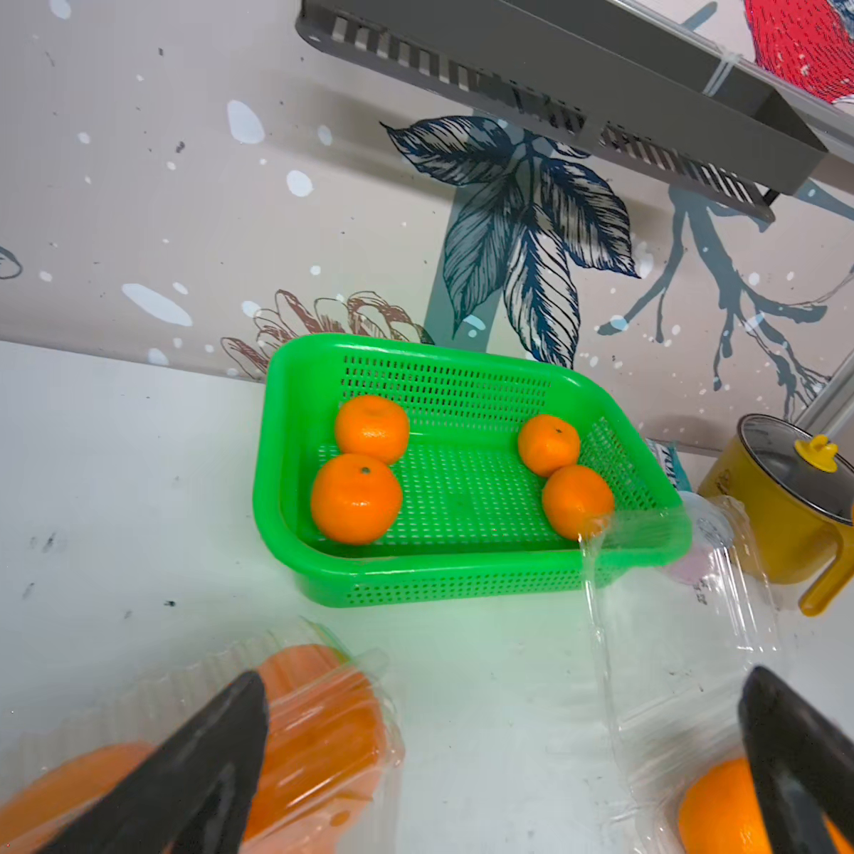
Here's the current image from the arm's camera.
estimated depth of the container at [324, 805]:
7.4 inches
end effector tip to the green basket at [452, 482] distance:
16.9 inches
the container at [324, 805] lateral side relative to the gripper:
Left
the container at [324, 805] offset above or below gripper aim (wrist camera):
Down 4.9 inches
